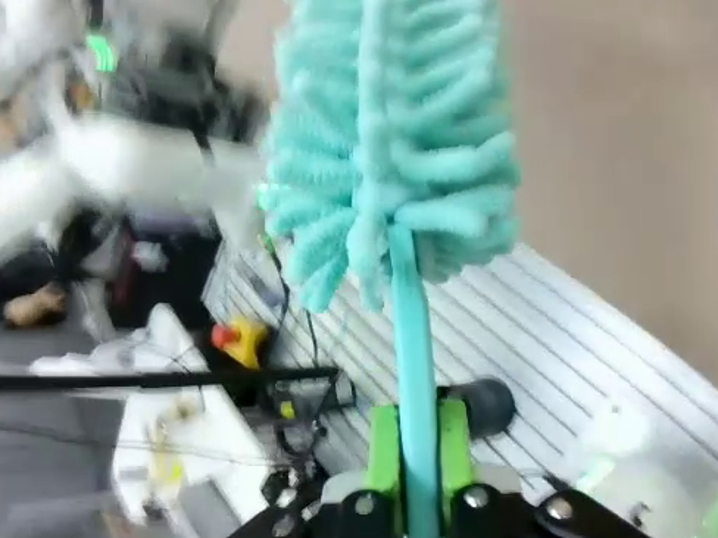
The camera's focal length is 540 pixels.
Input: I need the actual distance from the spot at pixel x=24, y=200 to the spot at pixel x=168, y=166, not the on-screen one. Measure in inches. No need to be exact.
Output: 9 inches
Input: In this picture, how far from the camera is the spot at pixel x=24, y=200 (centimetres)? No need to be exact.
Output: 68 centimetres
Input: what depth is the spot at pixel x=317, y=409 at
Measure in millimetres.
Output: 833 millimetres
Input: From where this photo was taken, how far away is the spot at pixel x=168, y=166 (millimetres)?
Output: 760 millimetres
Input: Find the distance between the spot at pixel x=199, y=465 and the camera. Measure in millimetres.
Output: 907 millimetres
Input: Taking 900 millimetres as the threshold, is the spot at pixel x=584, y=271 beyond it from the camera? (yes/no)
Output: no
